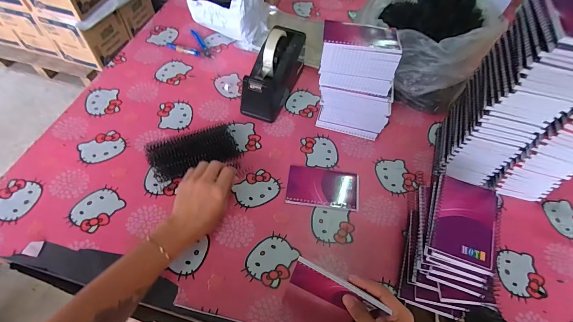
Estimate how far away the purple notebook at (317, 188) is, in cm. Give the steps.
Edge pixels: (287, 184), (358, 192)
Physical span: about 13.1 cm
Span in pixels = sqrt((358 - 287)^2 + (192 - 184)^2) = 71 px
Focal length: about 290 px
Depth = focal length * physical span / span in pixels = 290 * 13.1 / 71 = 53.5 cm
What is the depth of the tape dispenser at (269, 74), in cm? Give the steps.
Edge pixels: (296, 30), (250, 116)
Physical span: about 20.6 cm
Span in pixels = sqrt((296 - 250)^2 + (116 - 30)^2) = 98 px
Depth = focal length * physical span / span in pixels = 290 * 20.6 / 98 = 61.0 cm
